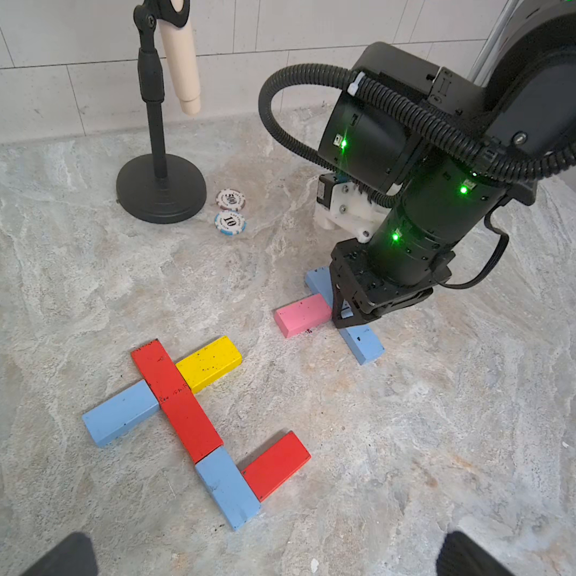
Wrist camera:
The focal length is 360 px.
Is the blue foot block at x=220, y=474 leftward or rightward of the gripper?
left
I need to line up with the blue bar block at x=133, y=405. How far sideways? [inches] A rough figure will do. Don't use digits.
five inches left
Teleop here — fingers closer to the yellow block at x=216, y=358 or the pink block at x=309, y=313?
the yellow block
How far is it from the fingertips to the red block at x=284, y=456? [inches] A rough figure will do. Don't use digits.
nine inches
